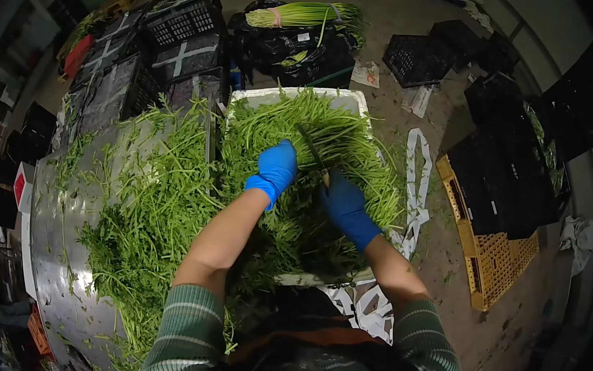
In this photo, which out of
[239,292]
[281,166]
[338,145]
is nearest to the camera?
[281,166]

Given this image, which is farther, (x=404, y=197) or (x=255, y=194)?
(x=404, y=197)

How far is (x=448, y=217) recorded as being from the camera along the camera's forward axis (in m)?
1.292

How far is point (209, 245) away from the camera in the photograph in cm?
27.4

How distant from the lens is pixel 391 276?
0.328m

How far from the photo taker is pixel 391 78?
5.034ft

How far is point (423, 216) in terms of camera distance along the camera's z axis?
1260 mm

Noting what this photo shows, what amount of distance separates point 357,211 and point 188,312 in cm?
30.2

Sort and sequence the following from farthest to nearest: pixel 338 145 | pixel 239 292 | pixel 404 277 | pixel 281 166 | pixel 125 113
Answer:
pixel 125 113 → pixel 239 292 → pixel 338 145 → pixel 281 166 → pixel 404 277

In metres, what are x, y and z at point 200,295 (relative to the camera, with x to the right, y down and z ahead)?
(-0.111, 0.129, 0.219)

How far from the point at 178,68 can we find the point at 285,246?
46.54 inches

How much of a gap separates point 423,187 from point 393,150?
1.083ft

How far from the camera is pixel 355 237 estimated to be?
0.362 m

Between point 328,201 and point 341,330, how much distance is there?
22.1 cm

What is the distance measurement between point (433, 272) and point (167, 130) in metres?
1.619

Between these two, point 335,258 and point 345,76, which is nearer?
point 335,258

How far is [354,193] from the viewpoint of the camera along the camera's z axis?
38.8 centimetres

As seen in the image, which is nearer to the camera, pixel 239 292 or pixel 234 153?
pixel 239 292

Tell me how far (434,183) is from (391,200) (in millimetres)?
1069

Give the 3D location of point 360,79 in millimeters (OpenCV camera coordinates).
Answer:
(505, -815, 1530)

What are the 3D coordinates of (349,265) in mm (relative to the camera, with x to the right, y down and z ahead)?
(145, 218, 571)

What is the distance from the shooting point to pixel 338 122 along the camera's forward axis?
484mm

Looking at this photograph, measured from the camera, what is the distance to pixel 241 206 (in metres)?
0.319
